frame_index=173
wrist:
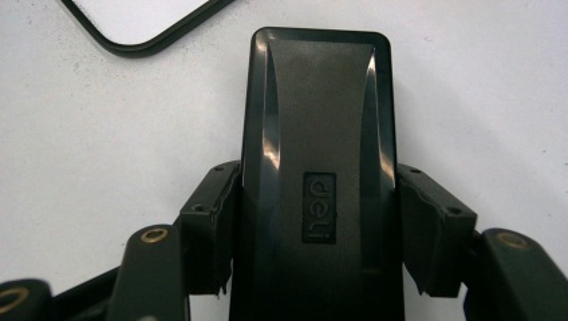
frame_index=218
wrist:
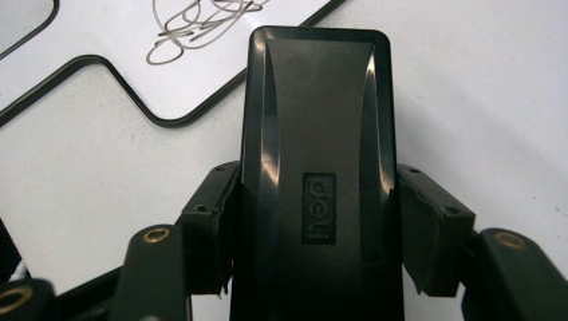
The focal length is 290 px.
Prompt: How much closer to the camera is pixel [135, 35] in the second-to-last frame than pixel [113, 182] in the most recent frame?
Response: 1.2 in

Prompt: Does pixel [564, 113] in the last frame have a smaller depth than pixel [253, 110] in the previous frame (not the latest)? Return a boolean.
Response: false

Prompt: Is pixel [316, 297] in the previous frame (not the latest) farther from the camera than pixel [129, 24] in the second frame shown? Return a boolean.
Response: false

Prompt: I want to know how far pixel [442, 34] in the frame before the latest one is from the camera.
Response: 5.3 in

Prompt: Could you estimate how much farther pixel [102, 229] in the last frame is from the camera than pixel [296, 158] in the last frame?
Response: 2.8 in

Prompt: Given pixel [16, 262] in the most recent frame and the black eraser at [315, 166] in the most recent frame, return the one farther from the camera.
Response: pixel [16, 262] in the most recent frame

